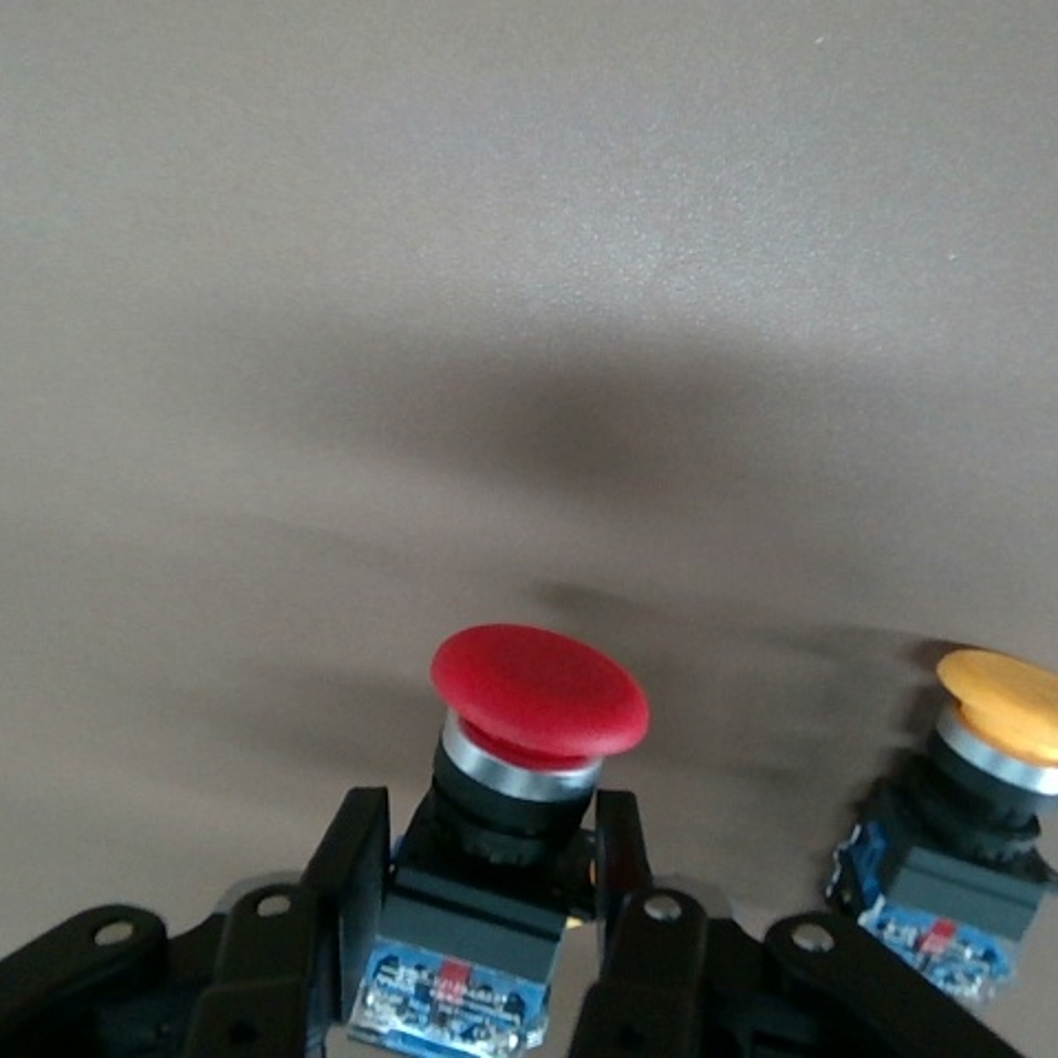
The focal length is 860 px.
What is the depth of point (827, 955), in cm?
10.4
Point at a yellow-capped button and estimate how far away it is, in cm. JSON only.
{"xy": [1019, 706], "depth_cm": 17.9}
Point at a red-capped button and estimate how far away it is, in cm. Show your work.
Position in the image: (538, 695)
Opposite edges: (430, 672), (646, 726)
Span in pixels = √((646 - 430)² + (726 - 672)²) = 223 px
Actual span ≈ 4.2 cm
Depth = focal length × actual span / span in pixels = 860 × 4.2 / 223 = 16.2 cm
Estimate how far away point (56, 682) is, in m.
0.228
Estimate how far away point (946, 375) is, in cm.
18.6
